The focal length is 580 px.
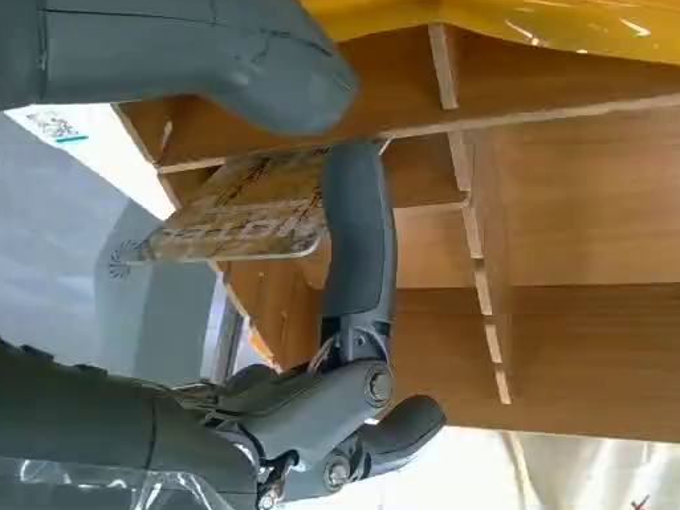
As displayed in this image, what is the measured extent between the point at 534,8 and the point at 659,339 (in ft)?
0.50

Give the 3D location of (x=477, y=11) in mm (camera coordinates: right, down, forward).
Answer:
(30, -53, 127)

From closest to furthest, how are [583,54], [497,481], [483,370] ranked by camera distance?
1. [583,54]
2. [483,370]
3. [497,481]

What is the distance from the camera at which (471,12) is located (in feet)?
0.42

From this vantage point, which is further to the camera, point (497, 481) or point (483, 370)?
point (497, 481)

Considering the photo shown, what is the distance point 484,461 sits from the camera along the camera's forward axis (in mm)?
549

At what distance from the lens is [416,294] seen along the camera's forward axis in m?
0.27

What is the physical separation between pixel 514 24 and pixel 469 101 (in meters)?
0.03

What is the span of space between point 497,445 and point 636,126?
43.7cm

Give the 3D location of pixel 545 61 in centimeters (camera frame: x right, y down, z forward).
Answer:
(5.1, -4.8, 14.5)

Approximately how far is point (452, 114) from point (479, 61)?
0.65 inches

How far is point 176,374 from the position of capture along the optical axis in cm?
119.3

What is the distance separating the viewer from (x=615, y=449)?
1.990 feet

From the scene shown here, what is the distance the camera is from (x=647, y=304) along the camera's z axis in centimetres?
22.7

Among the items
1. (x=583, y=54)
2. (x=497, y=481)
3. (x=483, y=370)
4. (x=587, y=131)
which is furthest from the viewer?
(x=497, y=481)

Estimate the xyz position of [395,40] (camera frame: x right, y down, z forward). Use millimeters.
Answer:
(16, -62, 168)

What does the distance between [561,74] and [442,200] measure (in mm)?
45

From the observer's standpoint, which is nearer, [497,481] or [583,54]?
[583,54]

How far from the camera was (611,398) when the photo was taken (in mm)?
218

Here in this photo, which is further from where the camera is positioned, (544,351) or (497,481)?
(497,481)

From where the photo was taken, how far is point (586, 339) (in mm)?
230

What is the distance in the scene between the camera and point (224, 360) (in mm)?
1518
